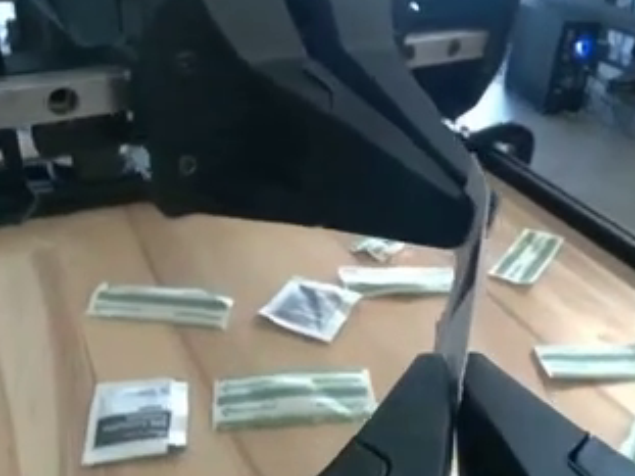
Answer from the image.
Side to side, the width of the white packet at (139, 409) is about 4.9 centimetres.
